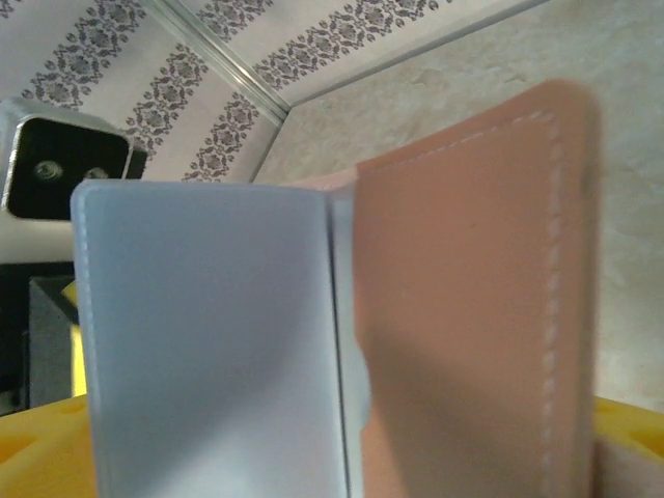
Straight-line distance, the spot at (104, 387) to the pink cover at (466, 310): 6.3 cm.
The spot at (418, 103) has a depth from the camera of 54.1 cm.
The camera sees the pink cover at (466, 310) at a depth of 6.5 cm.
